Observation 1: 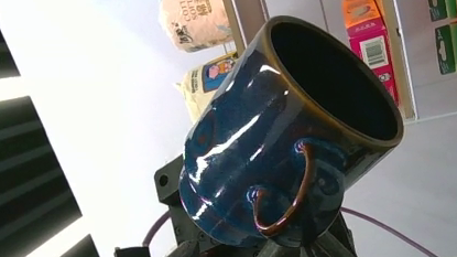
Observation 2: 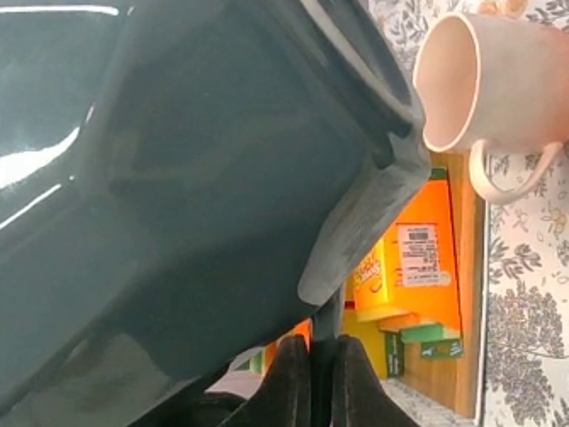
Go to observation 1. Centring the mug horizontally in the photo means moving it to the left.
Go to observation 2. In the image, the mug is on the right.
